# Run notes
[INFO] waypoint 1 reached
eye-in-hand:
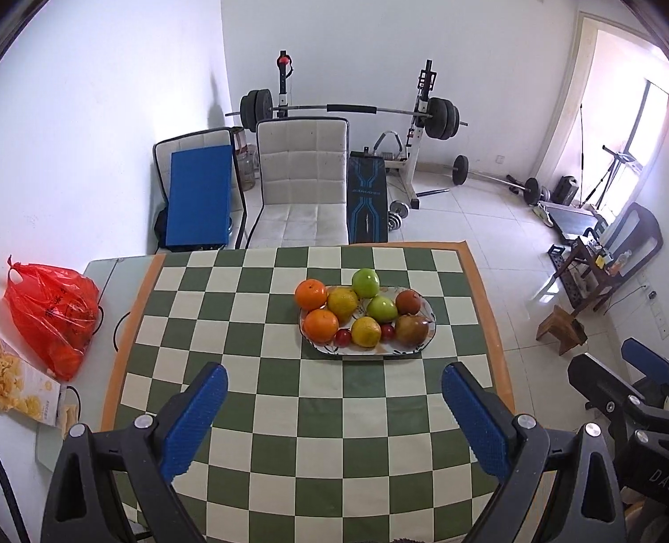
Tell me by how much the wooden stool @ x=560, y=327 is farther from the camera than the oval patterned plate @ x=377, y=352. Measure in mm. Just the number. 658
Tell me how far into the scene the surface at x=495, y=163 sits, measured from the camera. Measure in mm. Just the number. 2252
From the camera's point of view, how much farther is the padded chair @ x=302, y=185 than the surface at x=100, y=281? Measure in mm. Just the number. 619
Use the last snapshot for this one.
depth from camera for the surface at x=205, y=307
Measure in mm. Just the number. 560
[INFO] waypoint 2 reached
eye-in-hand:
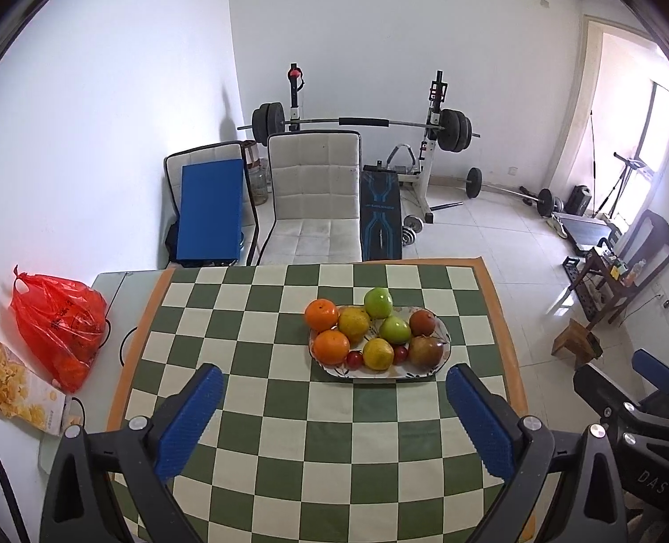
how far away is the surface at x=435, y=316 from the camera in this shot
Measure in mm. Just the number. 527
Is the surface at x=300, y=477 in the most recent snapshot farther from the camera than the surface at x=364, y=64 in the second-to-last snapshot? nope
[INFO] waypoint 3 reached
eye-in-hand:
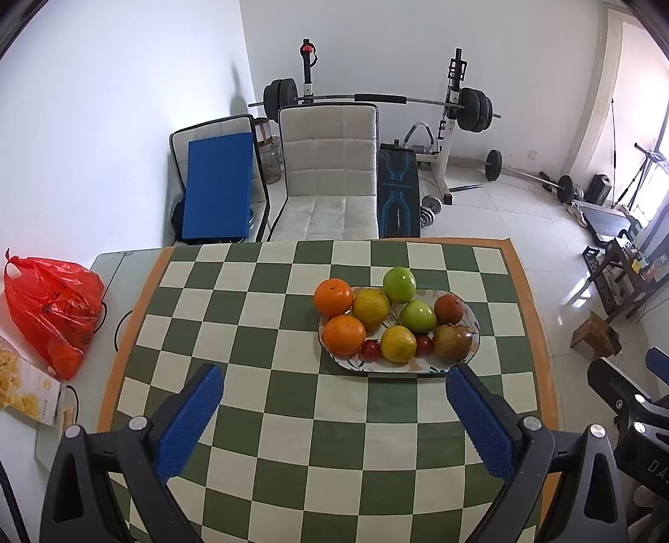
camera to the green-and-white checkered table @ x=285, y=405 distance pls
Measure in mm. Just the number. 381
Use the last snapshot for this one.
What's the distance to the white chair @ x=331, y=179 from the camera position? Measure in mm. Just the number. 1138
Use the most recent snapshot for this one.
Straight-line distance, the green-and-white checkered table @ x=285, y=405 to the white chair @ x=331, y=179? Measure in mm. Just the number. 972
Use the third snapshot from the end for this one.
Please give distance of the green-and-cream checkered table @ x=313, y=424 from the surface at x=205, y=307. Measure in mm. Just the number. 347
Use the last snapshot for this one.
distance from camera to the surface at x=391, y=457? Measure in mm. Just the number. 323
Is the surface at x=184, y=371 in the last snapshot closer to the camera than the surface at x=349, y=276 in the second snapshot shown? yep
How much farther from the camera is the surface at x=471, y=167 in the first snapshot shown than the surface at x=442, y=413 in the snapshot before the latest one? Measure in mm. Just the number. 1911
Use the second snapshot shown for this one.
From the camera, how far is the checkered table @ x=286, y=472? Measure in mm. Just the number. 353
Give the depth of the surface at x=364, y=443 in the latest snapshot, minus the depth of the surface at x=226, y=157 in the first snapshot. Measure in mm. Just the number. -672
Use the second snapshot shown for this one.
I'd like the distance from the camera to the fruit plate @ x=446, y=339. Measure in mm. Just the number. 492
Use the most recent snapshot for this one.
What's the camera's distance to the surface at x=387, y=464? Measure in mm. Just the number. 315
